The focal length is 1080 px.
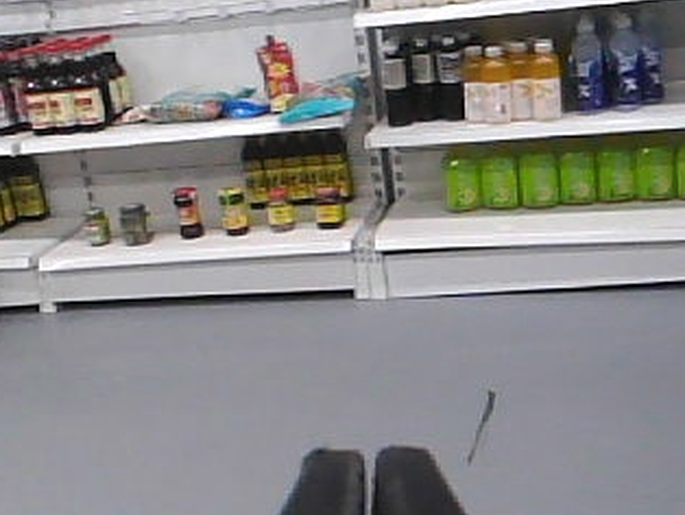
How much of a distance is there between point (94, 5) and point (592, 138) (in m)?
1.437

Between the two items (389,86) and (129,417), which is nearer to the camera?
(129,417)

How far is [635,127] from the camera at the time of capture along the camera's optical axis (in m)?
2.522

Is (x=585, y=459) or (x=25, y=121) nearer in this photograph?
(x=585, y=459)

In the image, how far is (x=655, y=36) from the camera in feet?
8.769

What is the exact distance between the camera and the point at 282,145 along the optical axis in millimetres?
2977

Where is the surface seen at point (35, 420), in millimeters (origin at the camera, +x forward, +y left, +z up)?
(2352, 663, -352)

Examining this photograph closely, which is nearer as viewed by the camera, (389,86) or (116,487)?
(116,487)

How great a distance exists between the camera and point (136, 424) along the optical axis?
2265 mm

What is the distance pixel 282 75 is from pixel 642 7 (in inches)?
37.89

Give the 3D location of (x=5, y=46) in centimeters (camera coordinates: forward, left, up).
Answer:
(307.9, 95.1, 59.4)

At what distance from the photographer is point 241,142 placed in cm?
308.1

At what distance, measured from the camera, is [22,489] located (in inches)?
81.51

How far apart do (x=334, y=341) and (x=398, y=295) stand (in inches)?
10.68

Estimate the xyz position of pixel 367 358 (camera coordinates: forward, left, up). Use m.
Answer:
(2.429, -0.055, -0.230)

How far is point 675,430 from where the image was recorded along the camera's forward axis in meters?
1.961

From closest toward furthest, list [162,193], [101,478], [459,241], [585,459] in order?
[585,459] → [101,478] → [459,241] → [162,193]

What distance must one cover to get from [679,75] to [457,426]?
1.232 m

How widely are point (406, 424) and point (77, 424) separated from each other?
0.714 m

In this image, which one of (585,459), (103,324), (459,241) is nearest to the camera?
(585,459)

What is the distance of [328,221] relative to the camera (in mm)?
2865

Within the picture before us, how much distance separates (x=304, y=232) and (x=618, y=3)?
98.7cm

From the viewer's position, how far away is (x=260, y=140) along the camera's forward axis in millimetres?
2989
